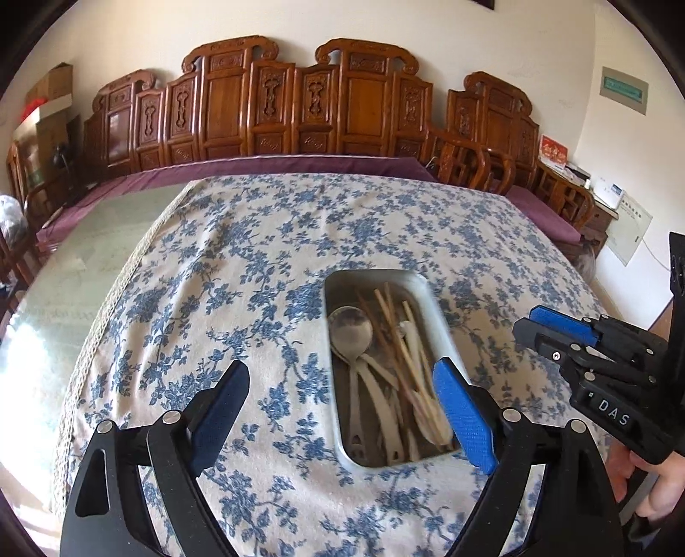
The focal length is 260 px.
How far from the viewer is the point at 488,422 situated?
66mm

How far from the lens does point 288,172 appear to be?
0.942 m

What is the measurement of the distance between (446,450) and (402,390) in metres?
0.076

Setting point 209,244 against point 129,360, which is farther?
point 209,244

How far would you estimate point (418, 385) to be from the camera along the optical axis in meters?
0.236

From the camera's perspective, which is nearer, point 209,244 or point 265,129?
point 209,244

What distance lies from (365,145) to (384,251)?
0.997 metres

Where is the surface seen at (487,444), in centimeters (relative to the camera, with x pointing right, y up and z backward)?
(4.3, -4.6, -6.0)

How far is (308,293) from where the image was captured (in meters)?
0.340

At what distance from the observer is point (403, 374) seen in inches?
9.85

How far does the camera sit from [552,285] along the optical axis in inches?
16.28

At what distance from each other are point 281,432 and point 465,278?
0.347 meters

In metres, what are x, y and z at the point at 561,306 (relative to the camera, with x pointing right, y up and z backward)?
(0.418, -0.028, -0.371)

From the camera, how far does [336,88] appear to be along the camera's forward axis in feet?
3.262

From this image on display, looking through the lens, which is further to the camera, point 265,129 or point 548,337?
point 265,129

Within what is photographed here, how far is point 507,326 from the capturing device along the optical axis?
0.327 meters

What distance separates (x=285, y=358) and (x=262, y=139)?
3.961 feet
